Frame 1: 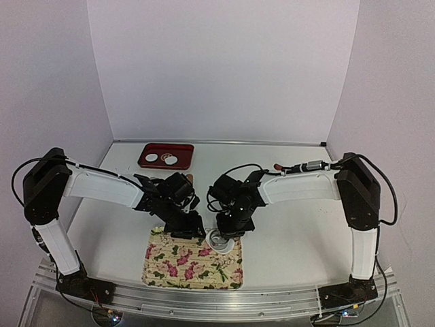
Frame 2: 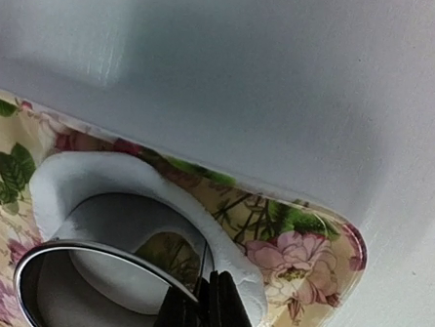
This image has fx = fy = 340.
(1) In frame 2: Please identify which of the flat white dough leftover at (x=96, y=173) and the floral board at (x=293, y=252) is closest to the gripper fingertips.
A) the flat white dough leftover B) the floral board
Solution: B) the floral board
